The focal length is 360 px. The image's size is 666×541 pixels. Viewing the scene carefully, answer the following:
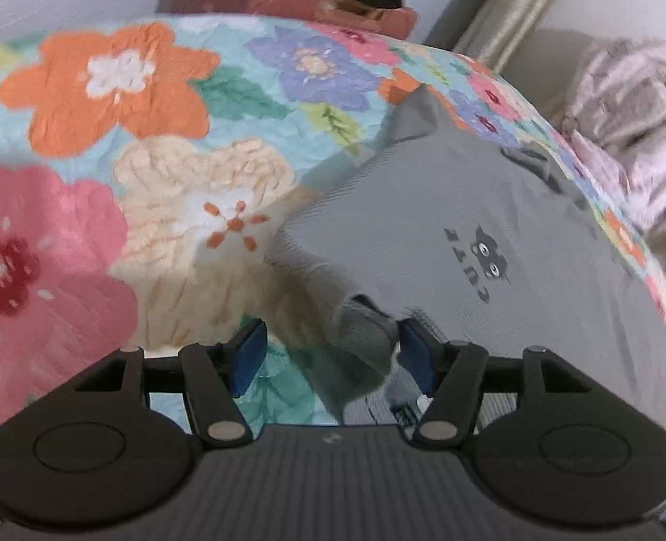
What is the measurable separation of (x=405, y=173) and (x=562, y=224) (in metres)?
0.277

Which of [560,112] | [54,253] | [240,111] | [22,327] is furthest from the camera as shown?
[560,112]

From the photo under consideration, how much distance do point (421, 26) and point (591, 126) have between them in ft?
2.322

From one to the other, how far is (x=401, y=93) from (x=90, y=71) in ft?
1.137

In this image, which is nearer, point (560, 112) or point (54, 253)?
point (54, 253)

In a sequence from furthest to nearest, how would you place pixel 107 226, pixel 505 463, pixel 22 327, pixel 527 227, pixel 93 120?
pixel 527 227 > pixel 93 120 > pixel 107 226 > pixel 22 327 > pixel 505 463

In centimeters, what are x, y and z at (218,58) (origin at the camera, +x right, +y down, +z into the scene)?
(-10.5, -19.3, 27.8)

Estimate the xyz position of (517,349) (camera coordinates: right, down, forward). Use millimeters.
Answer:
(137, 61, 241)

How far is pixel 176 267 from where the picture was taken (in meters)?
0.177

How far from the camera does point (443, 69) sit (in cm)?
57.3

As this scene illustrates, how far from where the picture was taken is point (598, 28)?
3.048 ft

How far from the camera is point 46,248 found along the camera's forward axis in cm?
14.4

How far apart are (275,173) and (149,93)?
4.76 inches

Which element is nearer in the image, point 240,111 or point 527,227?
point 240,111

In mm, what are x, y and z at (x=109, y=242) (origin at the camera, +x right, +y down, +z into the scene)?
(-119, -13, 166)

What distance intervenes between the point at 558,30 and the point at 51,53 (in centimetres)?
170.8

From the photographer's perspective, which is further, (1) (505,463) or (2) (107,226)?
(2) (107,226)

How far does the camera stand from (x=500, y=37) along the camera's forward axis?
3.089 feet

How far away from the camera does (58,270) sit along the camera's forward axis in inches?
5.63

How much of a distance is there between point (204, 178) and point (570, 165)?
0.759m

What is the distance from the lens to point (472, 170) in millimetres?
334

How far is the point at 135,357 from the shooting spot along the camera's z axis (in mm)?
87

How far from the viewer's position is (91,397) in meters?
0.064
